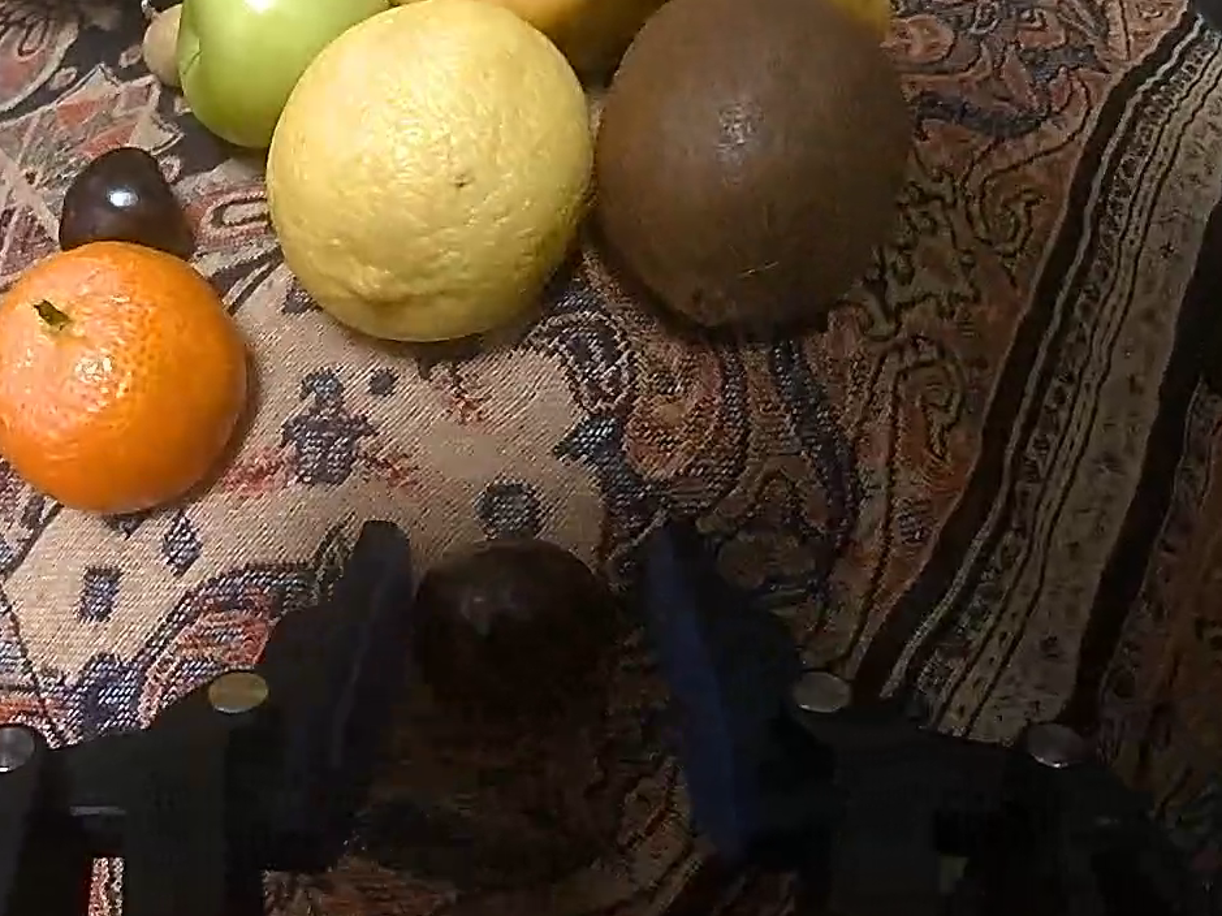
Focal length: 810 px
In an unmirrored copy of the camera image, which side of the lemon located at (431,158) would the dark round fruit located at (120,199) appear on: left or right?
Answer:
left
If some code reports x(the dark round fruit located at (120,199)) > x(the lemon located at (431,158)) for this photo, which way across the image, left or right, does its x-axis run?
Answer:
left
To drag the patterned cloth located at (988,492) toward the middle of the image, which side of it do you hold, left or right?
Answer:
left
